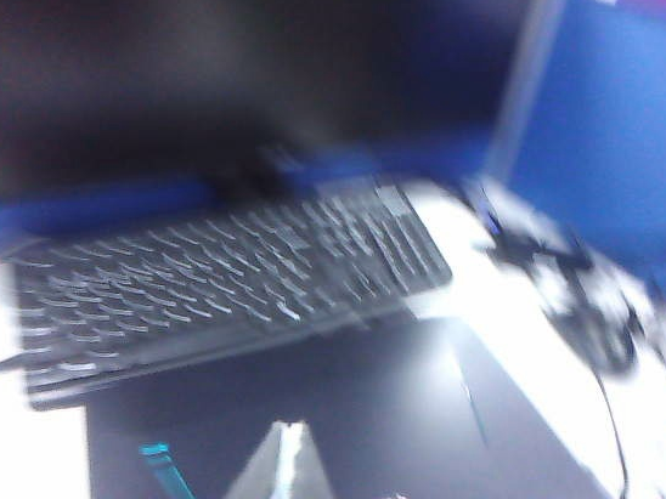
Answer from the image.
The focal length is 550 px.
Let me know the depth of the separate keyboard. 0.516 m
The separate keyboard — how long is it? 0.419 m
